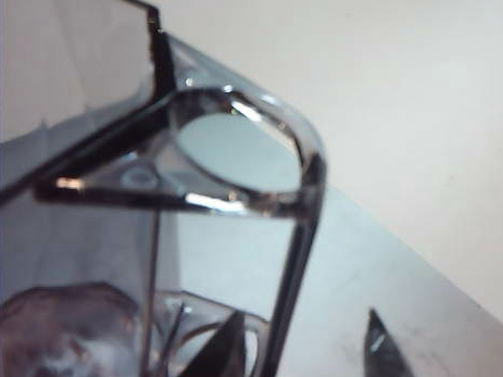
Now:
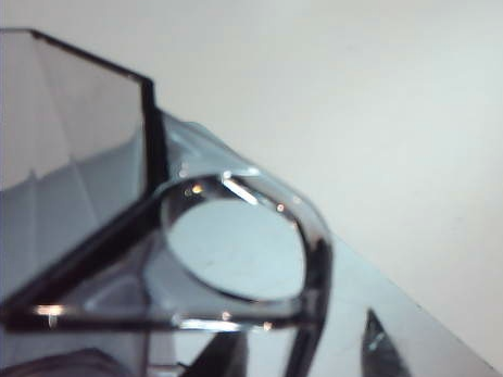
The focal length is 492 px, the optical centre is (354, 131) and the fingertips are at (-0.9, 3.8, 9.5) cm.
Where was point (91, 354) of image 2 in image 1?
[103, 287]
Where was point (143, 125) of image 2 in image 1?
[150, 45]
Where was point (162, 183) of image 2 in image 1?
[170, 91]
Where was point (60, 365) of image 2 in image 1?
[73, 295]
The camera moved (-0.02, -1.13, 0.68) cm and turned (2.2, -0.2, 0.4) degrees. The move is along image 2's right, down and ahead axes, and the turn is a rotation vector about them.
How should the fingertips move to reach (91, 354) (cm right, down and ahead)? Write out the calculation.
Match in image 1: (103, 287)
Lens distortion: small
With the camera's turn undone = (103, 287) rotated by (-2.2, 0.2, -0.4) degrees = (103, 310)
Shift in y = 310 - 354 = -44 px
Pixels from centre = 310 - 131 = 179 px
Depth = (focal length * move down - pixels from centre * move ahead) / shift = (492 * (-1.13) - 179 * 0.68) / (-44) = (-555.96 - 121.72) / (-44) = -677.68 / (-44) = 15.4 cm
Right of the camera = (x - centre x) * depth / focal length = (91 - 354) * 15.4 / 492 = -8.2 cm
Down from the camera = (y - centre y) * depth / focal length = (354 - 131) * 15.4 / 492 = 7.0 cm
From the fingertips = (right, down, depth) - fingertips = (-8.2, 7.0, 15.4) - (-0.9, 3.8, 9.5) = (-7.3, 3.2, 5.9) cm
Is that point where the fingertips would close? no
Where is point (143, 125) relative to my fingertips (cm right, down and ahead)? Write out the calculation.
Match in image 1: (150, 45)
Lens distortion: small
With the camera's turn undone = (150, 45) rotated by (-2.2, 0.2, -0.4) degrees = (153, 66)
Shift in y = 66 - 125 = -59 px
Pixels from centre = 66 - 131 = -65 px
Depth = (focal length * move down - pixels from centre * move ahead) / shift = (492 * (-1.13) - (-65) * 0.68) / (-59) = (-555.96 - (-44.2)) / (-59) = -511.76 / (-59) = 8.7 cm
Right of the camera = (x - centre x) * depth / focal length = (143 - 354) * 8.7 / 492 = -3.7 cm
Down from the camera = (y - centre y) * depth / focal length = (125 - 131) * 8.7 / 492 = -0.1 cm
From the fingertips = (right, down, depth) - fingertips = (-3.7, -0.1, 8.7) - (-0.9, 3.8, 9.5) = (-2.8, -3.9, -0.8) cm
Is that point where the fingertips would close? no
